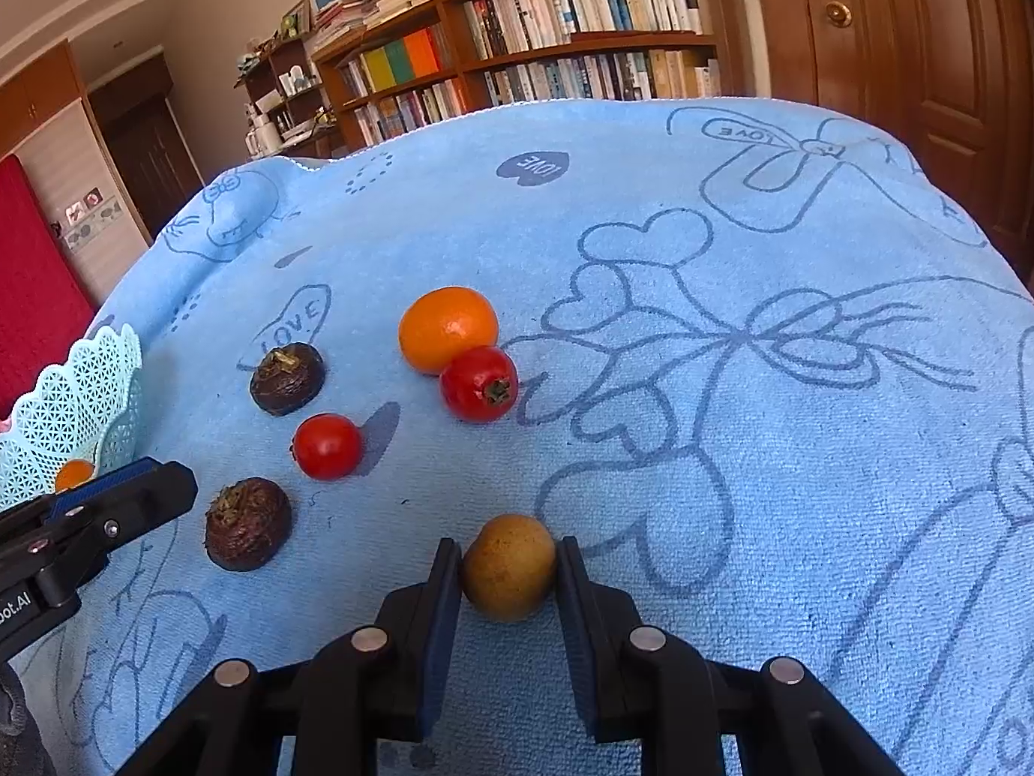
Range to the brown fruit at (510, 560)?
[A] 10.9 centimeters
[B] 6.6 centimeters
[A] 10.9 centimeters
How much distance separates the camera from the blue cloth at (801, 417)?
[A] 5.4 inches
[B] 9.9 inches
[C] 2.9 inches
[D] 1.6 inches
[A] 5.4 inches
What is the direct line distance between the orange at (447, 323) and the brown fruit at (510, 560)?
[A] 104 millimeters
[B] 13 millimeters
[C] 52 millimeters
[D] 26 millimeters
[A] 104 millimeters
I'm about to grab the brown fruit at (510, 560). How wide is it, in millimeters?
23 millimeters
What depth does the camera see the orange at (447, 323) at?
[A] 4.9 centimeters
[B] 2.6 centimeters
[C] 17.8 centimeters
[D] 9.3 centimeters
[C] 17.8 centimeters
